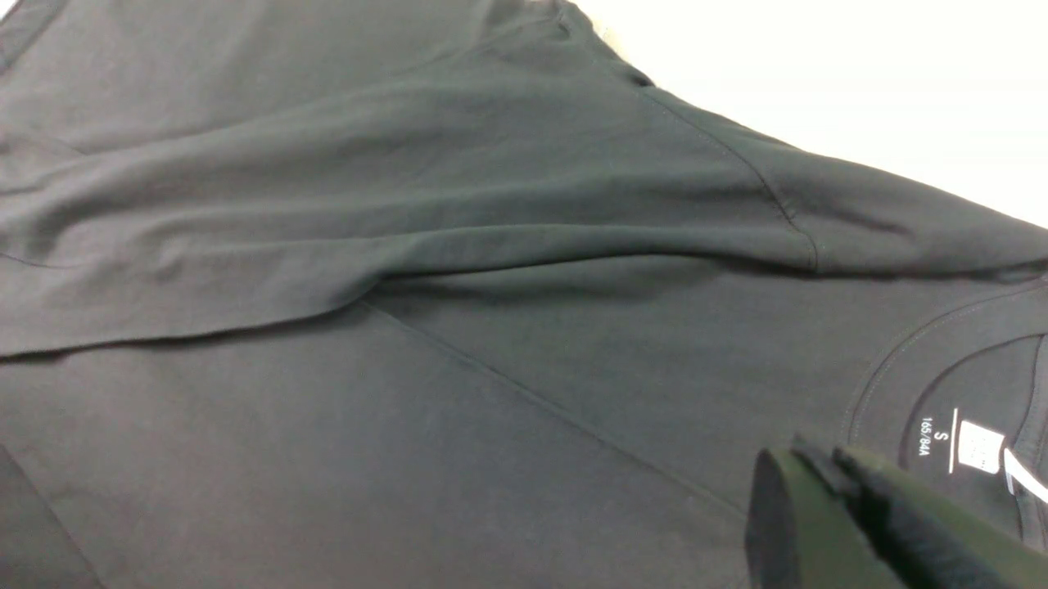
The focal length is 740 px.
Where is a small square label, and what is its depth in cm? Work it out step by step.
Location: (982, 448)
Edges: (973, 467), (986, 429)
Size in the image = sqrt((986 - 973)^2 + (467 - 429)^2) = 40 px
Actual size ≈ 1.8 cm
Depth = focal length * actual size / size in the image = 740 * 1.8 / 40 = 33.3 cm
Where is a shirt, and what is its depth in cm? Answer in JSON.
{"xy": [459, 408], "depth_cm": 35.5}
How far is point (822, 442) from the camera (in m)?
0.335
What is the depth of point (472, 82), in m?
0.435
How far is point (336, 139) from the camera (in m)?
0.424
